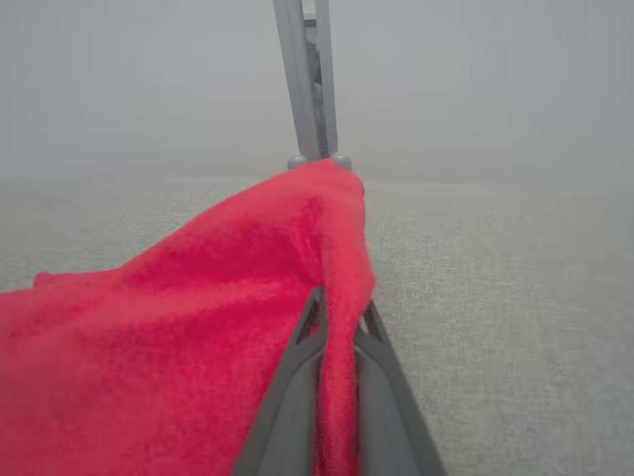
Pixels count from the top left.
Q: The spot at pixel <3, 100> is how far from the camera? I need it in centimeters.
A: 66.6 centimeters
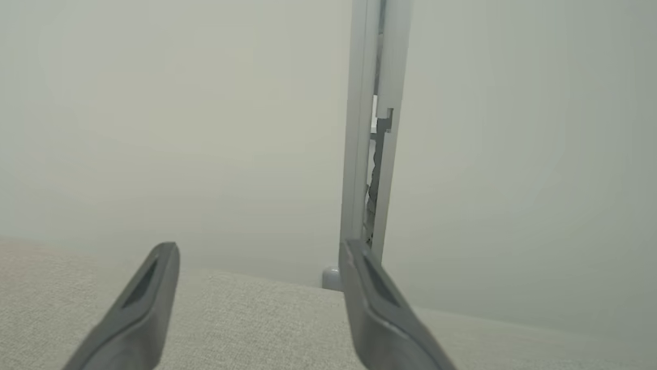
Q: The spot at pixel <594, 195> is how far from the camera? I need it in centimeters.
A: 57.1 centimeters
